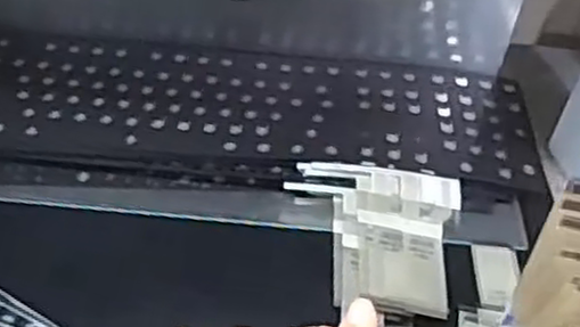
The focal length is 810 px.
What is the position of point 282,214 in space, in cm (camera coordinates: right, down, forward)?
(-0.6, 3.6, 57.5)

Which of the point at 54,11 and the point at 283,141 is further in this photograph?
the point at 54,11

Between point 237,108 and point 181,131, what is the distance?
0.050 meters

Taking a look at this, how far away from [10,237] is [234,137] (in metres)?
0.170

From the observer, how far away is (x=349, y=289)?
502mm

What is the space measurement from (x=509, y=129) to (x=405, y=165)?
0.105 m

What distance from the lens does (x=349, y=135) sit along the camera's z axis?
1.934 ft

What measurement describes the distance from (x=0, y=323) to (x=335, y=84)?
312mm

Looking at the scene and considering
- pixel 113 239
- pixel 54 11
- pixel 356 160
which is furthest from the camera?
pixel 54 11

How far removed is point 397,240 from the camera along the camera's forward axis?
0.526 meters

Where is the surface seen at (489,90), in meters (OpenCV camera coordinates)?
(0.159, -0.058, 0.655)

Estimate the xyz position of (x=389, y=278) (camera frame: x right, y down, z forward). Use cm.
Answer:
(6.1, 7.1, 50.7)

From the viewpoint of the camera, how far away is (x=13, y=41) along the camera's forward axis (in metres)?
0.667

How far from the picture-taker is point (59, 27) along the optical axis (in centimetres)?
69.7

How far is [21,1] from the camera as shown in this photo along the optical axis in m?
0.724

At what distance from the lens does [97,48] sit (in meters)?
0.658

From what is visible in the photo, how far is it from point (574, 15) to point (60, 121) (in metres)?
0.484

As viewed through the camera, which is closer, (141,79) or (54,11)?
(141,79)

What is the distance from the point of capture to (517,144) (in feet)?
2.024

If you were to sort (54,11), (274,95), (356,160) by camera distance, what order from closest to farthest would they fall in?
1. (356,160)
2. (274,95)
3. (54,11)

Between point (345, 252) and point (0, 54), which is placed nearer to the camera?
point (345, 252)

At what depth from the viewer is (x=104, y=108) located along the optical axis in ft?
1.970

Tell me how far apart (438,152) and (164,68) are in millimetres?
223
